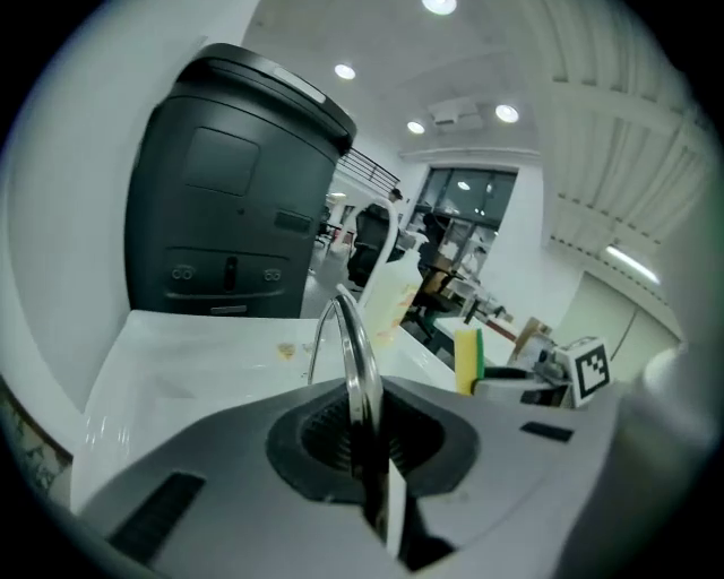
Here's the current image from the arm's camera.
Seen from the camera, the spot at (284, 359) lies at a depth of 304 mm.
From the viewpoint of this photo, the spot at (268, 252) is 417 mm away.
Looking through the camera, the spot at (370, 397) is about 86 mm away.
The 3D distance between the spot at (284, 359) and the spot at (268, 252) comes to 279 mm.
